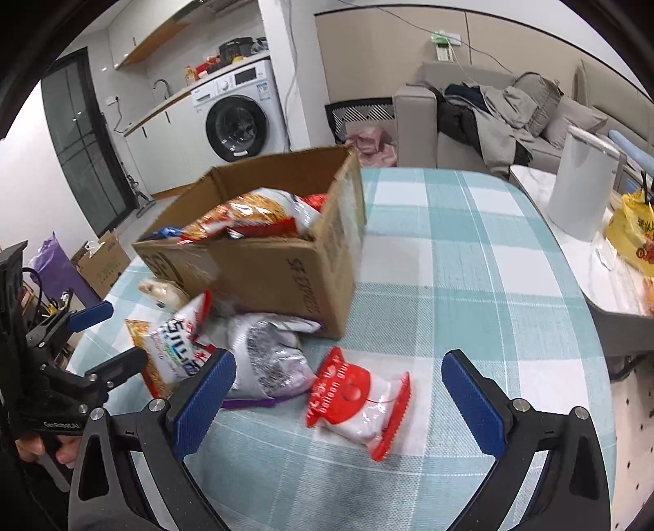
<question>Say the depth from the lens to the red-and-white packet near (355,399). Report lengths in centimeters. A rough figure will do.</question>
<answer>14 centimeters.</answer>
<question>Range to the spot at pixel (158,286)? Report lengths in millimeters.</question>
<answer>187 millimeters.</answer>
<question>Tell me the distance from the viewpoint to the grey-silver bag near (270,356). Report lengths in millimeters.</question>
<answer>158 millimeters.</answer>
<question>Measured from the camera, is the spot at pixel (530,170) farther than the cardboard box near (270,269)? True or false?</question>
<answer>True.</answer>
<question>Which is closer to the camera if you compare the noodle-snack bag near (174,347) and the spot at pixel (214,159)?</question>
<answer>The noodle-snack bag near (174,347).</answer>
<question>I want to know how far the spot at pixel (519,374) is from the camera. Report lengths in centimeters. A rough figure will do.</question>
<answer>15 centimeters.</answer>
